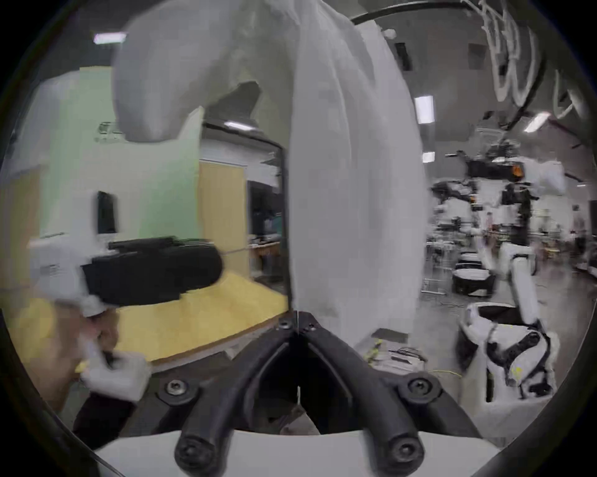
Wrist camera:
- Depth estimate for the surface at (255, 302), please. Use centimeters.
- 52.9 centimeters from the camera.
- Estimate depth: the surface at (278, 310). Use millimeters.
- 485 millimeters, roughly.
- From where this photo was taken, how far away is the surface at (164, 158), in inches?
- I'd say 30.7 inches.
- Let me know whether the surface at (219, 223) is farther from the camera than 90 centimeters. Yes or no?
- Yes.
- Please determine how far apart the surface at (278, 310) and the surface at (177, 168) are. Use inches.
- roughly 39.2 inches
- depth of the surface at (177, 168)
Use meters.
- The surface at (177, 168) sits about 0.848 meters away.
